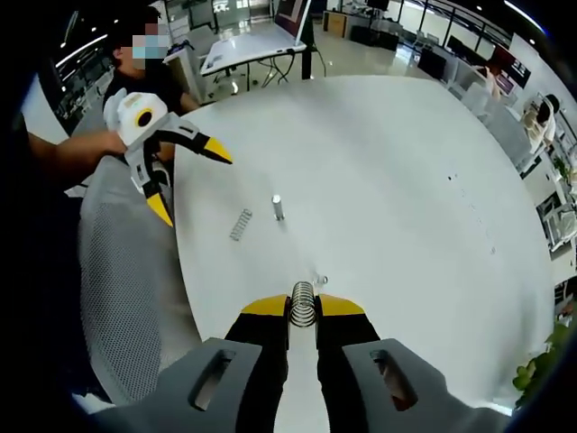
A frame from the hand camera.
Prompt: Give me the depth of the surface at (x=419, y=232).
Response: 0.290 metres

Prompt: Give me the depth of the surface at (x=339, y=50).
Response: 2.751 metres

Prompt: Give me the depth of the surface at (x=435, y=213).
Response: 0.306 metres

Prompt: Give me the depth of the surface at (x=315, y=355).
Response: 0.212 metres

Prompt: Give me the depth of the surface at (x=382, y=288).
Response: 0.253 metres

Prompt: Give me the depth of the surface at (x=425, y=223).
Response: 0.298 metres

